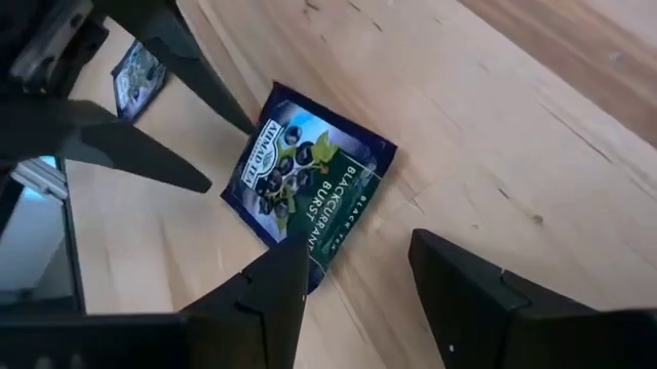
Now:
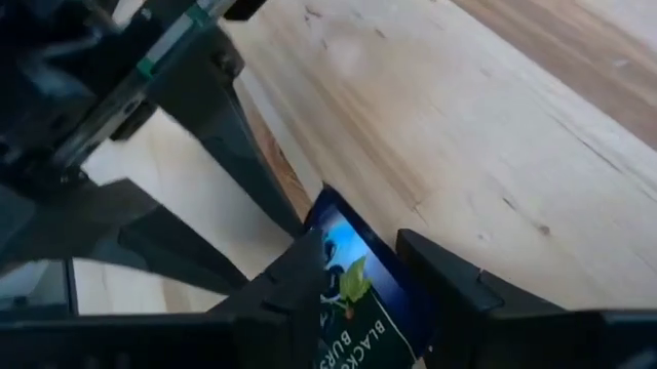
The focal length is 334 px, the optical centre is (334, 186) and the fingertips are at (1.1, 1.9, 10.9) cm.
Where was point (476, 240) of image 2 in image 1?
[472, 229]
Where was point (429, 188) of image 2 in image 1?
[427, 180]
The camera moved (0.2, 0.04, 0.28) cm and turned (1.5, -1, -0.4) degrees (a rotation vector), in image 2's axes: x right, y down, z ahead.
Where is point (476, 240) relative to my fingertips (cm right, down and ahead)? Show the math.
Same point in image 1: (472, 229)
Lens distortion: small
Without the rotation = (472, 229) rotated by (-1.5, 1, 0.4) degrees = (479, 239)
Parallax in x = 479 - 476 = 3 px, too small to triangulate
Depth by eye ≈ 9.5 cm
Right of the camera = (x - centre x) × depth / focal length = (476 - 334) × 9.5 / 334 = 4.0 cm
Down from the camera = (y - centre y) × depth / focal length = (240 - 186) × 9.5 / 334 = 1.5 cm
Offset = (right, down, depth) - fingertips = (4.0, 1.5, 9.5) - (1.1, 1.9, 10.9) = (2.9, -0.4, -1.4) cm
Between the fingers? maybe
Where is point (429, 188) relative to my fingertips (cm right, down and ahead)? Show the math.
Same point in image 1: (427, 180)
Lens distortion: small
Without the rotation = (427, 180) rotated by (-1.5, 1, 0.4) degrees = (433, 189)
Parallax in x = 433 - 429 = 4 px, too small to triangulate
Depth by eye ≈ 10.5 cm
Right of the camera = (x - centre x) × depth / focal length = (429 - 334) × 10.5 / 334 = 3.0 cm
Down from the camera = (y - centre y) × depth / focal length = (188 - 186) × 10.5 / 334 = 0.1 cm
Offset = (right, down, depth) - fingertips = (3.0, 0.1, 10.5) - (1.1, 1.9, 10.9) = (1.9, -1.8, -0.4) cm
Between the fingers? no
